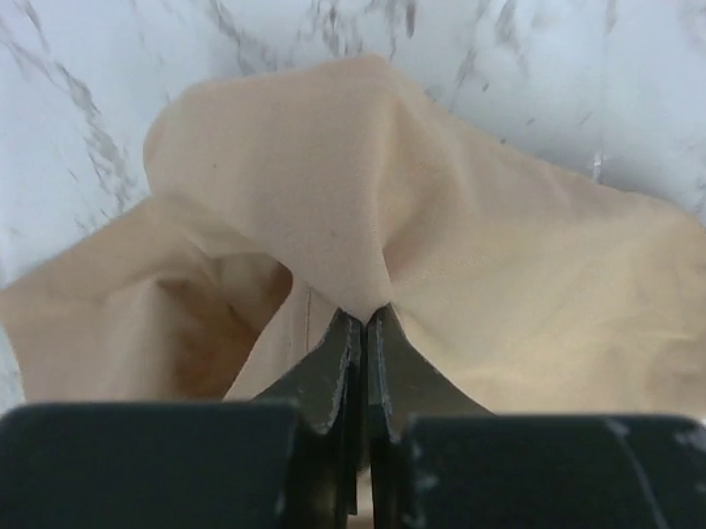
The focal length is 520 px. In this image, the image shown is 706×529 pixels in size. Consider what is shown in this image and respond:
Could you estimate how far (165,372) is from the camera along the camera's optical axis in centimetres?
29.7

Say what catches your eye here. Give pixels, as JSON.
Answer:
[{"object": "tan t-shirt", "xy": [469, 233]}]

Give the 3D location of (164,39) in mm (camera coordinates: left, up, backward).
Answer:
(110, 131, -297)

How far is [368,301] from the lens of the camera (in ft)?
0.478

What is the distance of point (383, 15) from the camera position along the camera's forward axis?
0.308 meters

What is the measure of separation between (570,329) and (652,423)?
33.3 centimetres

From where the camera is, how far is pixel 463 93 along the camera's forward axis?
0.326 m

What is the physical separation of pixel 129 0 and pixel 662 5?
33.7cm

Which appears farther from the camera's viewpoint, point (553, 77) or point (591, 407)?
point (591, 407)

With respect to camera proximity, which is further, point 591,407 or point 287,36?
point 591,407

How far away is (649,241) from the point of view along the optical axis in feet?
1.094

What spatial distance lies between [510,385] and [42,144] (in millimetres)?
328

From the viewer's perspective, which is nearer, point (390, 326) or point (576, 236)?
point (390, 326)

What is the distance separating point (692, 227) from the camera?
13.63 inches

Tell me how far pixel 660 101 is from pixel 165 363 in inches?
14.39

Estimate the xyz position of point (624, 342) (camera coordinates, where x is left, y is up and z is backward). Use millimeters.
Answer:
(-196, -56, -364)

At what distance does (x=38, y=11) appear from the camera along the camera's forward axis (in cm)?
28.6

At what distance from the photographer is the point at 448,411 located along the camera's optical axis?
0.254ft
